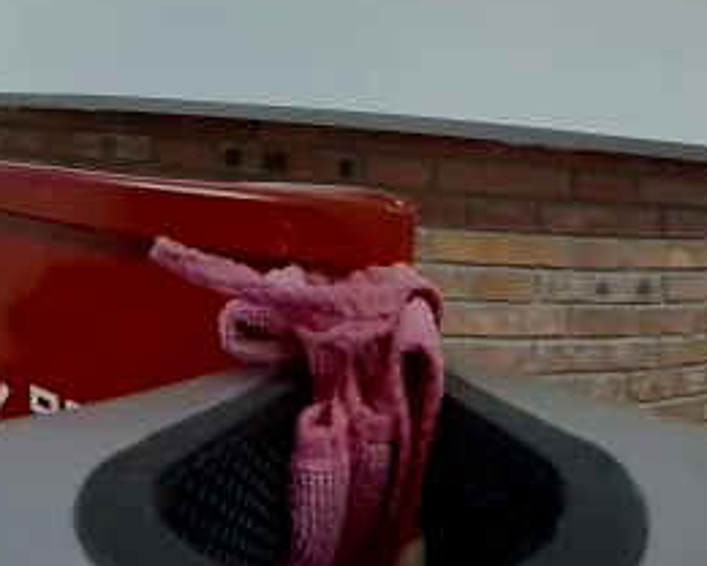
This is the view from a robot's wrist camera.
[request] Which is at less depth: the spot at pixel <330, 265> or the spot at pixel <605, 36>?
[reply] spot at pixel <330, 265>
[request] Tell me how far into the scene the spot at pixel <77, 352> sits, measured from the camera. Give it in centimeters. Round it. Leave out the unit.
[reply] 16
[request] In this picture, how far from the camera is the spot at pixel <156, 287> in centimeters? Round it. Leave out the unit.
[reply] 16
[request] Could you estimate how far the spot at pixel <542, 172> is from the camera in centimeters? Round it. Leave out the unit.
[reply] 63
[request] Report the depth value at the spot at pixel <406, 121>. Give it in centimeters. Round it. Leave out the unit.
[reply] 52
